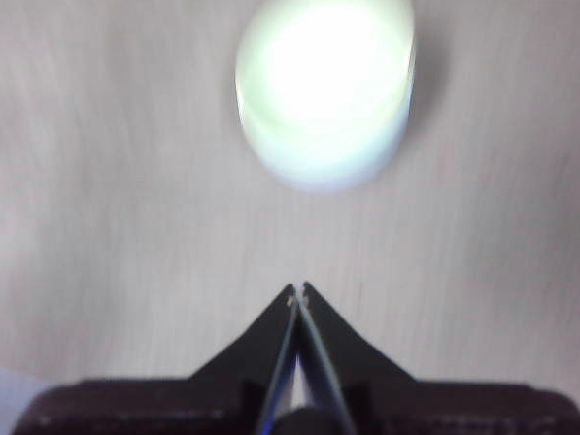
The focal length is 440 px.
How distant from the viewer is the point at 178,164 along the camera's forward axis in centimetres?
44.0

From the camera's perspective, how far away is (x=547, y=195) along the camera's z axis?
351 millimetres

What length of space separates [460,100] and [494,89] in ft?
0.10

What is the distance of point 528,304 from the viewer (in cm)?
33.1

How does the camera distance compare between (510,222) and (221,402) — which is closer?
(221,402)

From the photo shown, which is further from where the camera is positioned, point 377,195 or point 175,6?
point 175,6

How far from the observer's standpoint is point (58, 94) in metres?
0.50

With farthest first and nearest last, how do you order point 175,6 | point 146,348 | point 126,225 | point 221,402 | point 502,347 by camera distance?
point 175,6 > point 126,225 > point 146,348 > point 502,347 > point 221,402

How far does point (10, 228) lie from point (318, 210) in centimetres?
32.2

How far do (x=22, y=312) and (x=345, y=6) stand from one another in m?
0.41

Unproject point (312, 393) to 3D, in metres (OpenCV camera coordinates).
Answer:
(0.005, 0.042, 0.105)

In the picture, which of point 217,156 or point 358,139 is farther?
point 217,156

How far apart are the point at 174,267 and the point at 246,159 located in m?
0.12

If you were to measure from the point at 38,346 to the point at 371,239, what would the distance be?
12.58 inches

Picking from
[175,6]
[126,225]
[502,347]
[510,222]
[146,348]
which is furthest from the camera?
[175,6]

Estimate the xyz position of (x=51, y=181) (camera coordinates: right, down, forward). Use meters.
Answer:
(-0.250, -0.038, 0.467)

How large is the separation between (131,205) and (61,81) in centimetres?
19.4

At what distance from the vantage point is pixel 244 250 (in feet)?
1.30

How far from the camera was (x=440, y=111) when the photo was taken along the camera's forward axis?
0.39 m

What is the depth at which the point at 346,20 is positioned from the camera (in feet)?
1.24

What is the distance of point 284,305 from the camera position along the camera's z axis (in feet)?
0.37

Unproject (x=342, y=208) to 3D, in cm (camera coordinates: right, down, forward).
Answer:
(4.7, -0.8, 38.7)

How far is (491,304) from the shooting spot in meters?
0.34
